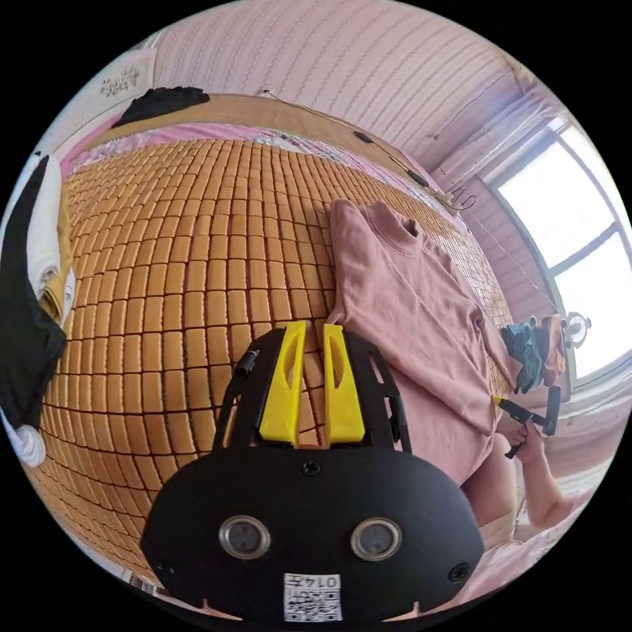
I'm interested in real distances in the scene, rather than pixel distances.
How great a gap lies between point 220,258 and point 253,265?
0.040m

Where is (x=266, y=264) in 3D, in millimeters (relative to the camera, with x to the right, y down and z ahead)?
(-61, -70, 212)

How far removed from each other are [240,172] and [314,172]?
173 mm

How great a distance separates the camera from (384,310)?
251 mm

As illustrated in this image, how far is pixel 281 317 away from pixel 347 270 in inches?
4.08

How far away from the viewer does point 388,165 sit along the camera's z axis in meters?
0.627

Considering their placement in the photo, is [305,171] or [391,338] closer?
[391,338]

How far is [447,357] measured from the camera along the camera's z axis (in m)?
0.284

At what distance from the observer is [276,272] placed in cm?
21.2

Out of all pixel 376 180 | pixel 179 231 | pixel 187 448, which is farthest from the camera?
pixel 376 180

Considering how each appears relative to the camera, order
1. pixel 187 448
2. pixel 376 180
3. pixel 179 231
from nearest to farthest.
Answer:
pixel 187 448 < pixel 179 231 < pixel 376 180

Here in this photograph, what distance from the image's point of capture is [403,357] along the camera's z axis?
0.770ft

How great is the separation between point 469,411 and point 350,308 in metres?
0.332

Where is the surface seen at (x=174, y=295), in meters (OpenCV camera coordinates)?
(-0.147, -0.028, 0.156)

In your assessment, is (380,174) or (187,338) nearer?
(187,338)

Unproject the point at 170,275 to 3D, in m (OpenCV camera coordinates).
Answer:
(-0.159, -0.051, 0.159)

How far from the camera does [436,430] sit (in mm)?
222

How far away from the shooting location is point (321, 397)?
0.599 ft

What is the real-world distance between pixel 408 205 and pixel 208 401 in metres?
0.698

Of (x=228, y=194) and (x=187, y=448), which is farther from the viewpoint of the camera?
(x=228, y=194)

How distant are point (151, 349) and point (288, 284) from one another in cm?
16.4

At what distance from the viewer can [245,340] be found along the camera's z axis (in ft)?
0.567

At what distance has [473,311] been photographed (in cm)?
36.2
